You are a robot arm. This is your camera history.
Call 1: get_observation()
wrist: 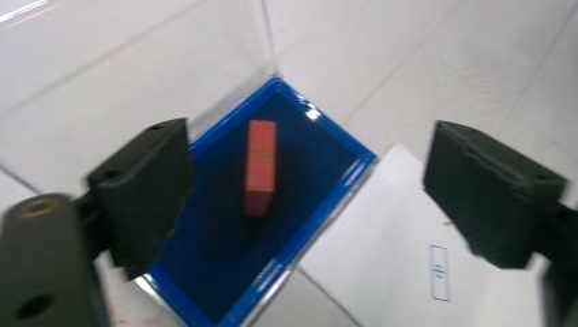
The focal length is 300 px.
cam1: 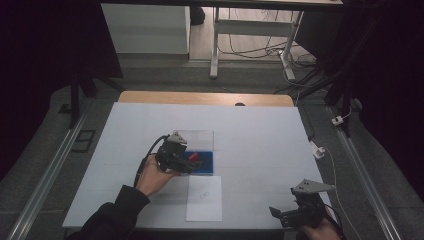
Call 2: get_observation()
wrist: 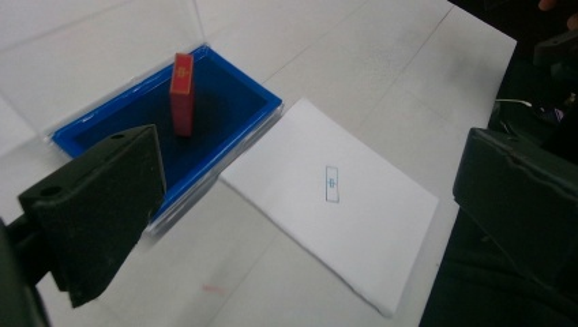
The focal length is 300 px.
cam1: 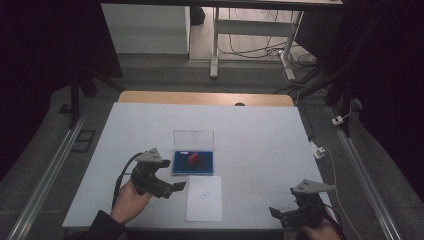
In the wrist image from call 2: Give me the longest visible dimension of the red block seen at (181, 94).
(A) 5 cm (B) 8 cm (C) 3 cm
A
